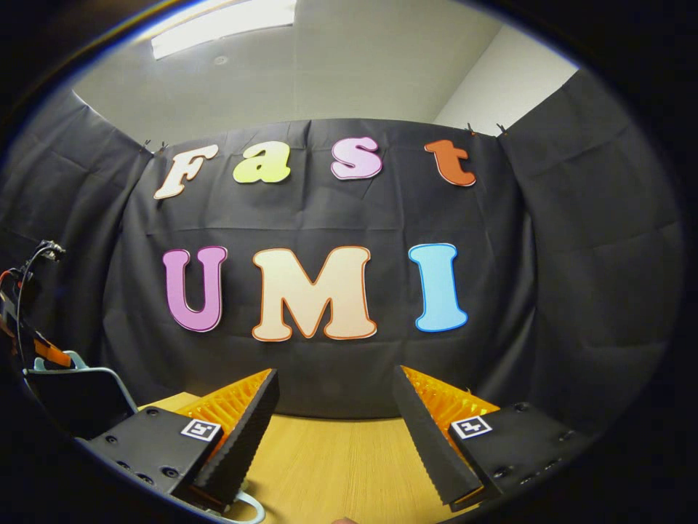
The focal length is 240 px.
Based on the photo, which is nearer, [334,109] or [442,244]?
[442,244]

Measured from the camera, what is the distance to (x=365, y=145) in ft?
2.761

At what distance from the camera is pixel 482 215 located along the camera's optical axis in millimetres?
767

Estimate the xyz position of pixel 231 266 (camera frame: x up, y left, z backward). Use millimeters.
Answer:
(-12, 368, -666)

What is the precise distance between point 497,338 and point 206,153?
1.467 m

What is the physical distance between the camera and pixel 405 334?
657mm

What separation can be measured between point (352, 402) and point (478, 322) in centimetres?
50.0

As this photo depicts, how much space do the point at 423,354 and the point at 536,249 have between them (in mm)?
666

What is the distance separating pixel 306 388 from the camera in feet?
1.997

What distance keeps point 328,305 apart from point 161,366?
0.716 meters

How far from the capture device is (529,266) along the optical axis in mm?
717

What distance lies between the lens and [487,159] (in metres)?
0.840

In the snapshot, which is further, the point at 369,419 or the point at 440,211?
the point at 440,211

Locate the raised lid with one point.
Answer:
[79,397]

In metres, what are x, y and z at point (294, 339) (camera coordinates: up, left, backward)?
(-0.257, 0.157, -0.636)

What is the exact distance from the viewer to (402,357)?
2.094 ft

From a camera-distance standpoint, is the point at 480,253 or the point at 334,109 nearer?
the point at 480,253

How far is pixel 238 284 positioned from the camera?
2.144ft
